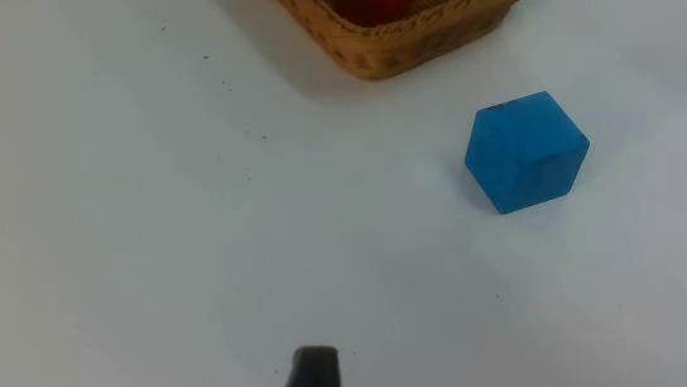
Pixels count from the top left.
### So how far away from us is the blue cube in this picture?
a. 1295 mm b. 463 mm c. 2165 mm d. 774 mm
b

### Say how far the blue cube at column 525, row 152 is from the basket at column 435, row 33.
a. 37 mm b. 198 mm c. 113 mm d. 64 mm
c

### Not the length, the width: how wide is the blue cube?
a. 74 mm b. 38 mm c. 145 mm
a

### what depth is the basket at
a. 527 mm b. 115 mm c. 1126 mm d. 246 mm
a

